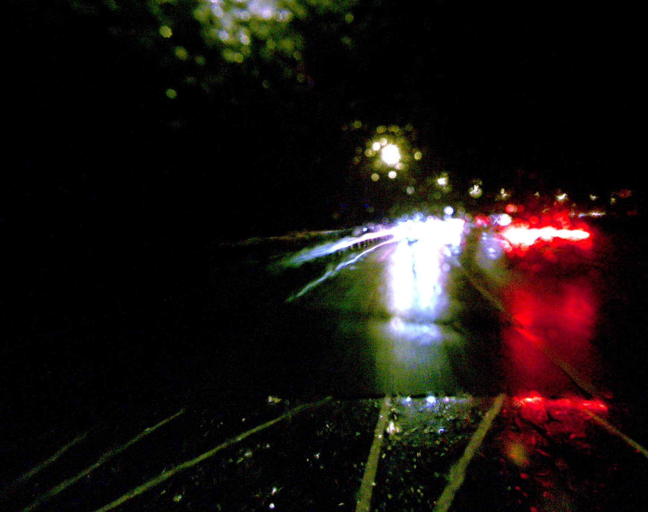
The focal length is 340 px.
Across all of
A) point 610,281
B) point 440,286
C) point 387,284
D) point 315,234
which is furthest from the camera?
point 315,234

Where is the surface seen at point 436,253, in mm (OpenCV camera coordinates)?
(5068, -56, 14951)

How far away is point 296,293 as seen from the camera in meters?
8.04

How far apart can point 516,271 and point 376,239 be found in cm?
1659

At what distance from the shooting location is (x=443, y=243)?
20804 mm

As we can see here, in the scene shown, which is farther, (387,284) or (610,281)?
(387,284)

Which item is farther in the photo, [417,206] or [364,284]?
[417,206]

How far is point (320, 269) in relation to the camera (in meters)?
11.7

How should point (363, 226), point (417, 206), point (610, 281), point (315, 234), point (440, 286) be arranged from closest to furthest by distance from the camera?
point (610, 281) → point (440, 286) → point (315, 234) → point (417, 206) → point (363, 226)

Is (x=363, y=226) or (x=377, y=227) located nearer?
(x=363, y=226)

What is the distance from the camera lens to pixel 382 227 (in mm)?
37290

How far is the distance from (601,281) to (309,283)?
673 cm

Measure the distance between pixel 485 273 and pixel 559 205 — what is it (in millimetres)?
3367

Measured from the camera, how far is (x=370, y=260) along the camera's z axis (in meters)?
13.8

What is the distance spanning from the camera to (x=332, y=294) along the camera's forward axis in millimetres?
8047

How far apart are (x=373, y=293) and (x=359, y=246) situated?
10969mm

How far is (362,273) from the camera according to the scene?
10764 mm

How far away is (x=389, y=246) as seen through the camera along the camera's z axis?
20867 millimetres

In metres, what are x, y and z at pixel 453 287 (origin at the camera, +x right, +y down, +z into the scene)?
(3.02, 0.76, 7.72)

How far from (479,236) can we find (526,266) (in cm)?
2886

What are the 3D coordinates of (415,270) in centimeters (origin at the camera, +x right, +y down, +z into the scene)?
(288, 48, 1059)

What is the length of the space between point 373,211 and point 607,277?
30.0 m

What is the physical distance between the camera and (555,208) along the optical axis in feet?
20.1
